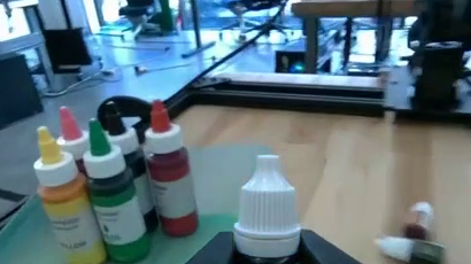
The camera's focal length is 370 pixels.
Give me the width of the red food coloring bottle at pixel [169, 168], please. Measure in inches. Probably around 1.3 inches.
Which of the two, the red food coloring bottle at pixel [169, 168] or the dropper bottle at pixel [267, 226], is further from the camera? The red food coloring bottle is farther.
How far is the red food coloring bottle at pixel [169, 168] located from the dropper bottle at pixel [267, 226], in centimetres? Around 21.3 centimetres.
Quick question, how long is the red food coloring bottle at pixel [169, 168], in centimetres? 11.7 centimetres.
